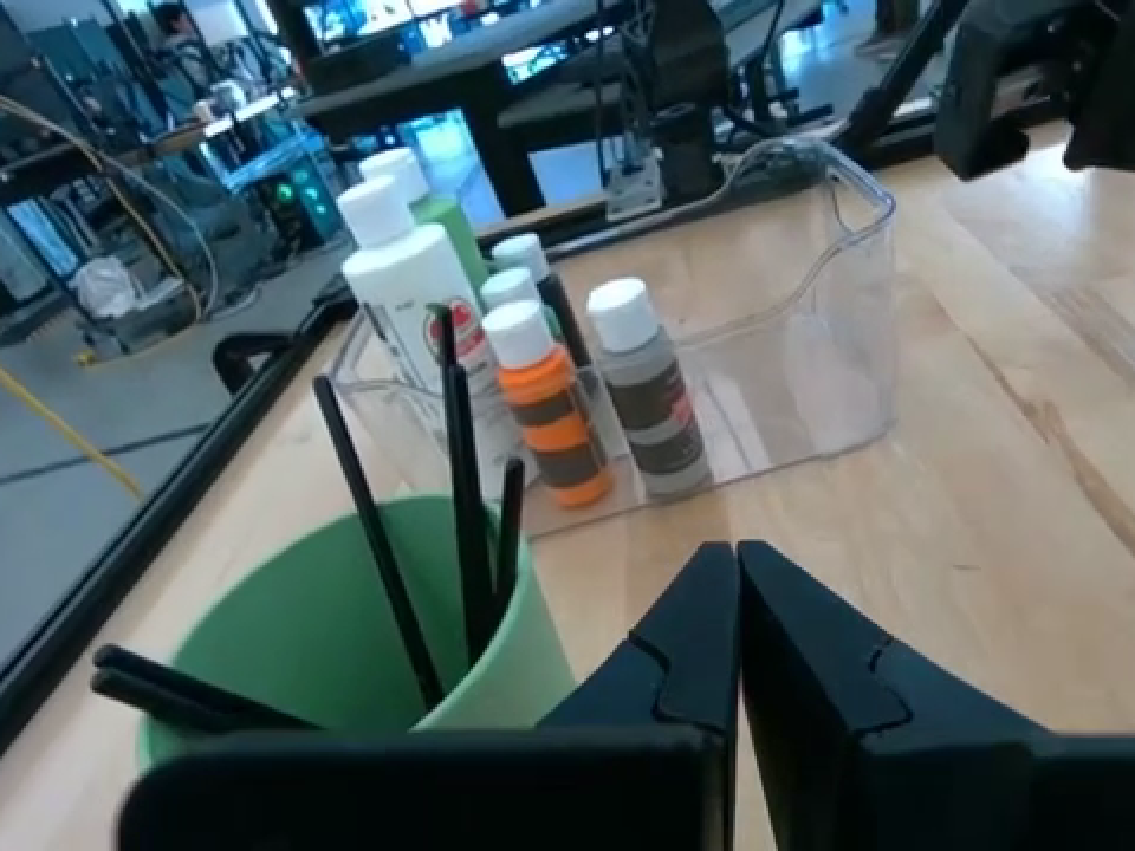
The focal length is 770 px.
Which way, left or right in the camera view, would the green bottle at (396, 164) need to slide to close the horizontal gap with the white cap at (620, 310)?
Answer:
right
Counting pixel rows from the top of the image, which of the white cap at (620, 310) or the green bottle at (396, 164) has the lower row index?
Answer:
the green bottle
